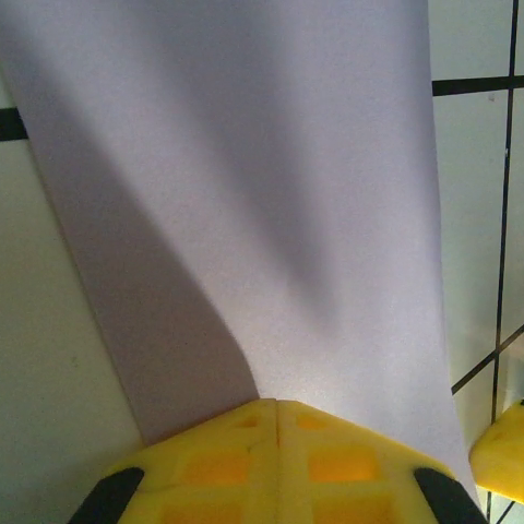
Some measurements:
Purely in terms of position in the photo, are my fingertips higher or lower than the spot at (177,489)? In the photo, the fingertips appear higher than the spot at (177,489).
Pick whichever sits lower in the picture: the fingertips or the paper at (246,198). In the picture, the fingertips appear lower than the paper at (246,198).
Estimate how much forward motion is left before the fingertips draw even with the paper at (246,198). 0.010m in the pointing direction.
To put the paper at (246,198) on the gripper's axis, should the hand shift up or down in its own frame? Go up.
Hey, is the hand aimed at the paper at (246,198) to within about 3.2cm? no
